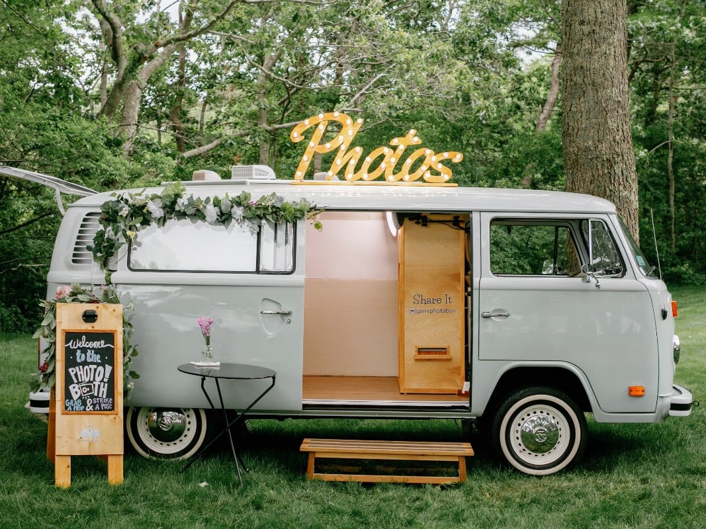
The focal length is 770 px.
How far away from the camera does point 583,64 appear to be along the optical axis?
8421 mm

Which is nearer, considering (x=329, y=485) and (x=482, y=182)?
(x=329, y=485)

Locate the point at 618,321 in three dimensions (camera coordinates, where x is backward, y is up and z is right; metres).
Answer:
(-5.97, -0.44, 2.06)

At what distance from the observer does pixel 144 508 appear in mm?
5218

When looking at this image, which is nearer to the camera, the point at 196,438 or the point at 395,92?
the point at 196,438

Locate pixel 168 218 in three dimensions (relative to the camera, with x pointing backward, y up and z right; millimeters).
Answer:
(-6019, 363, -1456)

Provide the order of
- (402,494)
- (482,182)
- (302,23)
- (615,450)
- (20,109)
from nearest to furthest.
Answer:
(402,494) → (615,450) → (20,109) → (302,23) → (482,182)

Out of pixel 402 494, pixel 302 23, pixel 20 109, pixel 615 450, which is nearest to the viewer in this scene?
pixel 402 494

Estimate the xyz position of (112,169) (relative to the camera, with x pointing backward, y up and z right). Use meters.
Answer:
(-12.41, 1.54, -3.91)

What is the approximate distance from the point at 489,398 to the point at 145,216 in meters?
3.05

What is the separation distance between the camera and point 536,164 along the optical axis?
21.3 metres

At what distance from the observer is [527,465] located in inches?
241

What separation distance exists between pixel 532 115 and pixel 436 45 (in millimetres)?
6593

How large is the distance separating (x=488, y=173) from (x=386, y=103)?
6.88 meters

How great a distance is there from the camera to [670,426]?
767cm

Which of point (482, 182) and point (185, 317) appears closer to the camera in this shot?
point (185, 317)

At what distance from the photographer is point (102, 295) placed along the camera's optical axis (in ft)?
19.0

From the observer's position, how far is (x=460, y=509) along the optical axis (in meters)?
5.33

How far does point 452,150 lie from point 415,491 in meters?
17.1

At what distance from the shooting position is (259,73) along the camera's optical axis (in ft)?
62.9

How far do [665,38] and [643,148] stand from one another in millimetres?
3195

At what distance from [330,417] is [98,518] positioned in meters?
1.89

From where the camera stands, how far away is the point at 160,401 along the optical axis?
19.6 ft
